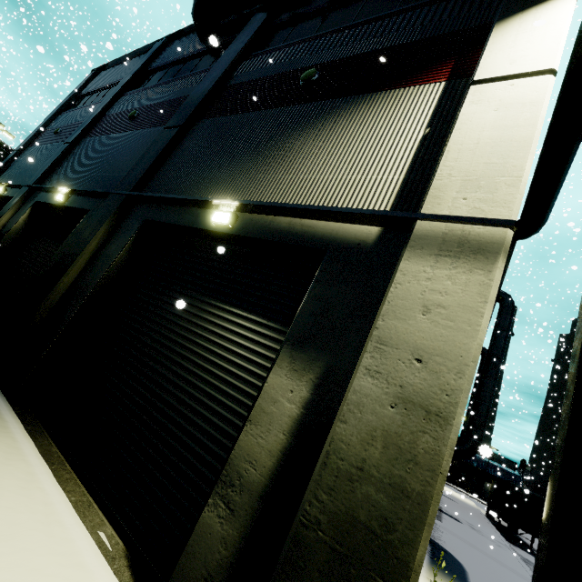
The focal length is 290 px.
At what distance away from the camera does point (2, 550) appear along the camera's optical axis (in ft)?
8.84

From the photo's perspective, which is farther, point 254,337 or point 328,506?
point 254,337

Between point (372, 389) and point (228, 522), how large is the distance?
2.01 meters

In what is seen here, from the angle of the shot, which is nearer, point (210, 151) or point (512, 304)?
point (210, 151)

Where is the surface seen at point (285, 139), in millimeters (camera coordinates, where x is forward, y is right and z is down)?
(5953, -102, -3097)

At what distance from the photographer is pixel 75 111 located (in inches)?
649

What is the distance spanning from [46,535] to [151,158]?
792cm

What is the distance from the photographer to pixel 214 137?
7.39m

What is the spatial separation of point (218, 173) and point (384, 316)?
5116 mm

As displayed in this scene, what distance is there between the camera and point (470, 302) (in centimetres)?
281

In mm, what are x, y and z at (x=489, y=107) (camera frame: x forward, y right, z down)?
(3861, 2637, -2431)

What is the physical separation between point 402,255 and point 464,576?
35.2ft

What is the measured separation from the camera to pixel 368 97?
17.9ft

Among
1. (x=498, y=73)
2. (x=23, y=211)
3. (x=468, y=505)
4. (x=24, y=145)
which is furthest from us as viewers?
(x=468, y=505)

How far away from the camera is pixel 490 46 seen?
174 inches

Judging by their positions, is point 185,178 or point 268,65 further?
point 268,65

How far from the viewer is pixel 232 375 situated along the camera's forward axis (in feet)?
13.8

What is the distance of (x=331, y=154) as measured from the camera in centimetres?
512

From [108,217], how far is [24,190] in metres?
8.29

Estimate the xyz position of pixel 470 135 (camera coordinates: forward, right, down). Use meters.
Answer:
(3.77, 2.33, -2.01)

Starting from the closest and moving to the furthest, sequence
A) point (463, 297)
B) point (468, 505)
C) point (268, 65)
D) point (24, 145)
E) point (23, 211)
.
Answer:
point (463, 297), point (268, 65), point (23, 211), point (24, 145), point (468, 505)

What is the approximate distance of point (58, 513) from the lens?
3428 millimetres

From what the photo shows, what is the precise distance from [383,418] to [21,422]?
20.5ft
